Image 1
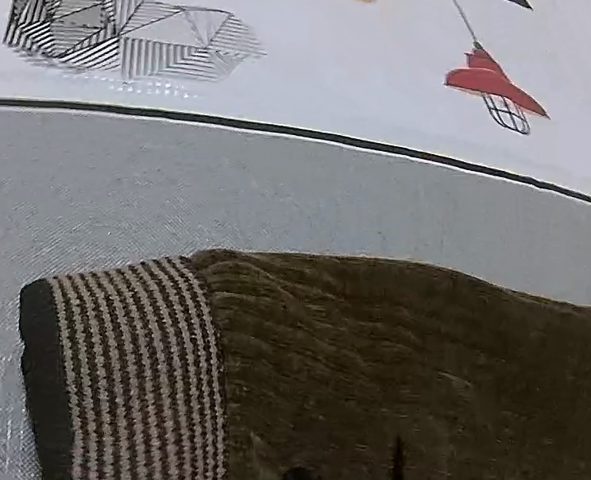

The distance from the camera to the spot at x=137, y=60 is 10.5 inches.
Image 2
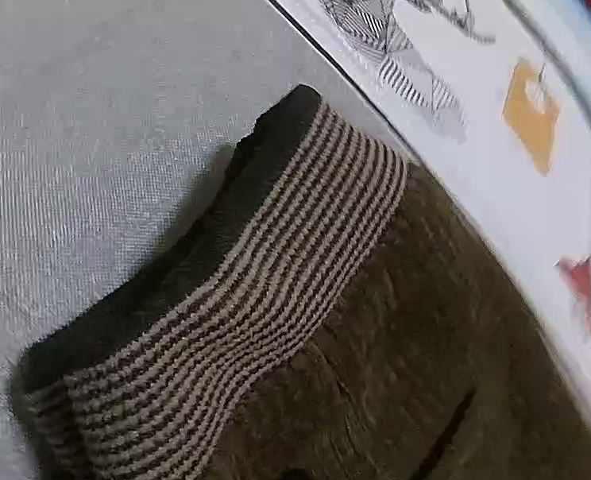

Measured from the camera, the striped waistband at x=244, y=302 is 5.5 inches away.
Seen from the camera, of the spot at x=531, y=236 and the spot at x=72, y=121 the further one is the spot at x=531, y=236.
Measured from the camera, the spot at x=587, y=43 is 26.6 inches away.
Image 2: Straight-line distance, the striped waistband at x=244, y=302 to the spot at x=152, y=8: 6.2 inches.
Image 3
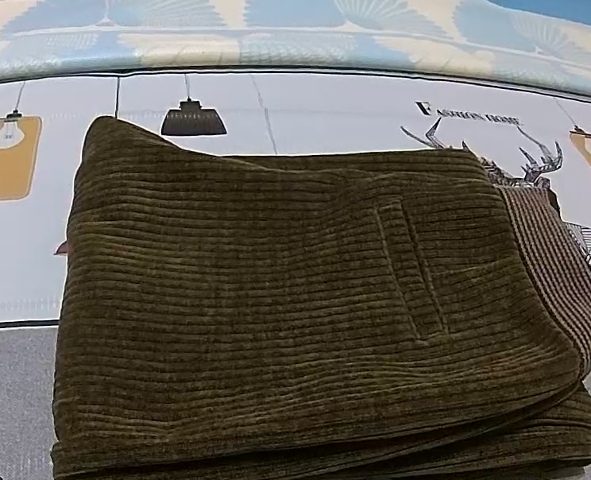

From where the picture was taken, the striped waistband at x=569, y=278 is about 13.5 inches away.
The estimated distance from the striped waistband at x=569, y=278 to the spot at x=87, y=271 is 11.6 inches.
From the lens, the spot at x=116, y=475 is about 10.3 inches away.
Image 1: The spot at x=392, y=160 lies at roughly 11.2 inches from the camera.
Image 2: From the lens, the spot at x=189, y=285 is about 5.2 inches away.
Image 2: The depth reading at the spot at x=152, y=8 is 9.3 inches.
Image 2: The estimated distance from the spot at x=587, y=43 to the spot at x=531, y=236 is 18.0 inches.
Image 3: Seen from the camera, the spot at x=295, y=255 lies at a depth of 14.8 inches.
